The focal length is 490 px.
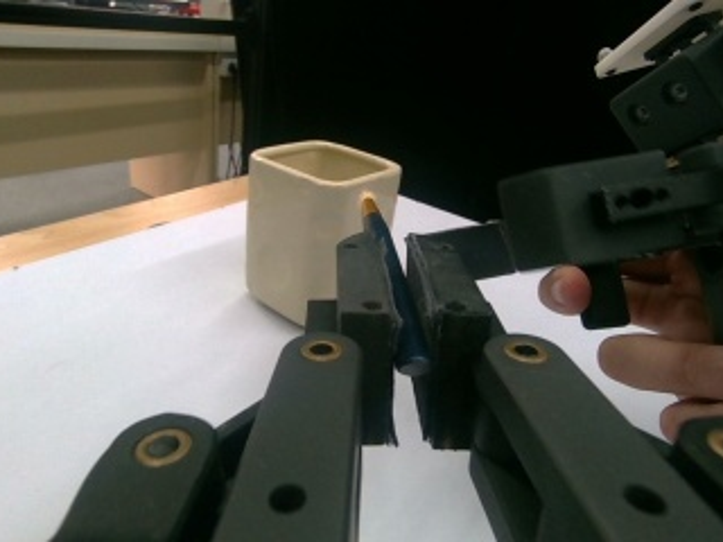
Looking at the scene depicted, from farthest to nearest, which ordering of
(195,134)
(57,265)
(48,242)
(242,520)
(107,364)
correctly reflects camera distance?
1. (195,134)
2. (48,242)
3. (57,265)
4. (107,364)
5. (242,520)

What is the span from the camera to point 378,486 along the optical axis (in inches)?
9.40

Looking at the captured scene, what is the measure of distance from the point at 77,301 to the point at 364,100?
878 millimetres

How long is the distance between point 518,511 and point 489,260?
10.0 cm

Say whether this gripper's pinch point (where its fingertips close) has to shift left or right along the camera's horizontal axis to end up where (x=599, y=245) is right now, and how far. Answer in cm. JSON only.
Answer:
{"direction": "right", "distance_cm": 6.0}

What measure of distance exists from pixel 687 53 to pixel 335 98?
1079mm

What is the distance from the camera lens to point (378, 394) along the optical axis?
8.3 cm

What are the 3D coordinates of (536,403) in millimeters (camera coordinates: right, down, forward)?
(22, 17, 64)

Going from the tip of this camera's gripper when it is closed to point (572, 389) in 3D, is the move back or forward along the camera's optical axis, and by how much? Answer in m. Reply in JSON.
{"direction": "back", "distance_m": 0.045}

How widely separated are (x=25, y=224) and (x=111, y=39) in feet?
2.78

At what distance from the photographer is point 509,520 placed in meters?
0.07

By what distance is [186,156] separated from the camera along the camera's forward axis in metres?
1.81

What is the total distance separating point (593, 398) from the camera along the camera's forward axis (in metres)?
0.07

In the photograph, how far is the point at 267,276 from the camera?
0.34 m

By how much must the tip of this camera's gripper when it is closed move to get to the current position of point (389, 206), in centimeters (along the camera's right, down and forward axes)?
(1.3, -4.5, 21.7)

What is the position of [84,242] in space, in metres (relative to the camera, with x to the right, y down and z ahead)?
(-0.251, -0.026, 0.433)

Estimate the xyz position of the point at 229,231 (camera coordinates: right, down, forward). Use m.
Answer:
(-0.124, -0.037, 0.456)

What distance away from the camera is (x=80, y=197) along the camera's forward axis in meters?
2.07

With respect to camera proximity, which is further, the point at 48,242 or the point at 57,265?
the point at 48,242

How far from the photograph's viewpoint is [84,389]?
0.864ft

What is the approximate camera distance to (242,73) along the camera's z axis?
4.730ft

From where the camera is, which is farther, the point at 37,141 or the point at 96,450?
the point at 37,141

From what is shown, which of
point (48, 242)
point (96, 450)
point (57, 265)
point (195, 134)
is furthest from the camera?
point (195, 134)

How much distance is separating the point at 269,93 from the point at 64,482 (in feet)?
4.43

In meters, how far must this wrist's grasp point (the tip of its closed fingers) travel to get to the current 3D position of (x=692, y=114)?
0.13

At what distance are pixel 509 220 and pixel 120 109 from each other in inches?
65.73

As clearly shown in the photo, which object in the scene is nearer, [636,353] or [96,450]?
[636,353]
